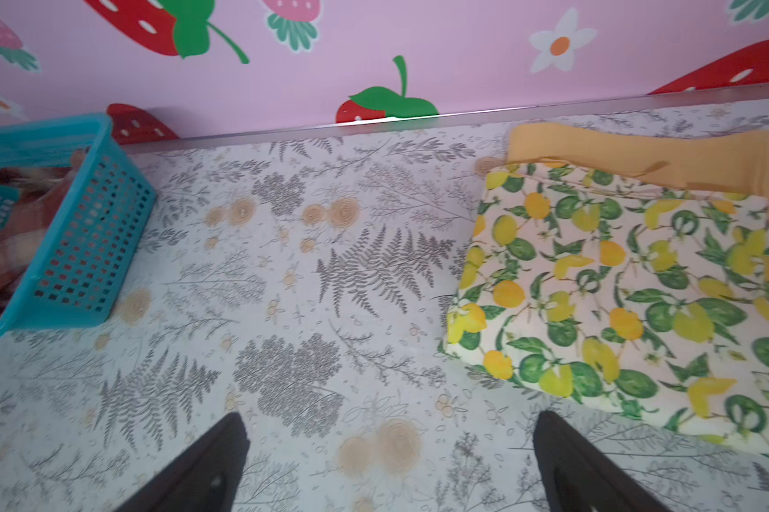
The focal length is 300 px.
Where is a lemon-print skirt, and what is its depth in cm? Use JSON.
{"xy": [634, 295], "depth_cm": 22.6}
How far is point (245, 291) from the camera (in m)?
0.356
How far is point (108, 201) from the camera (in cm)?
37.1
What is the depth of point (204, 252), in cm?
39.2
